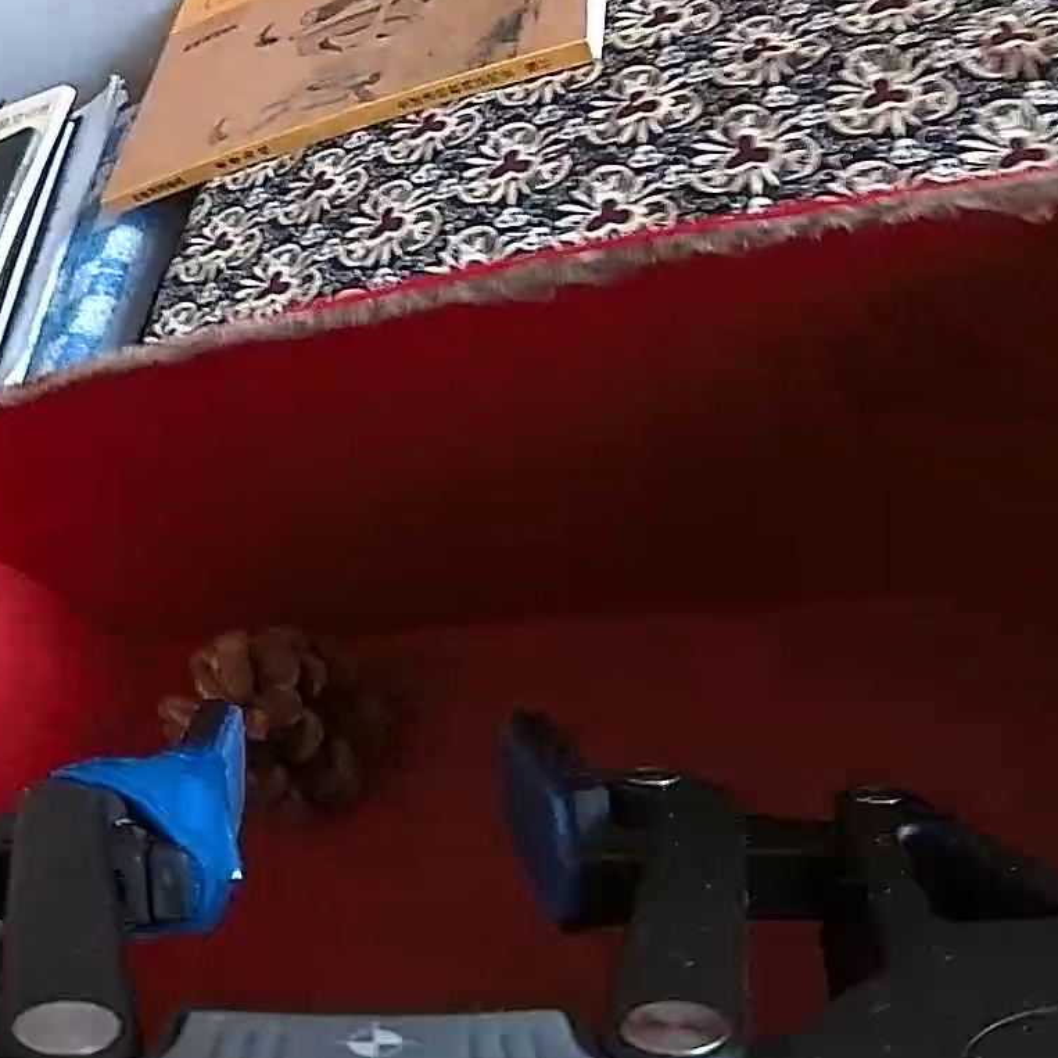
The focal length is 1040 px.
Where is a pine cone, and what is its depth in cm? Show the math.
Position in the image: (314, 724)
Endpoints: (191, 657), (365, 771)
Span in pixels = √((365 - 191)² + (771 - 657)²) = 208 px
Physical span ≈ 5.0 cm
Depth = focal length · physical span / span in pixels = 1040 · 5.0 / 208 = 25.0 cm
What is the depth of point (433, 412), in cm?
17.4
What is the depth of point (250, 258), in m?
0.40
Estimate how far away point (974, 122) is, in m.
0.25
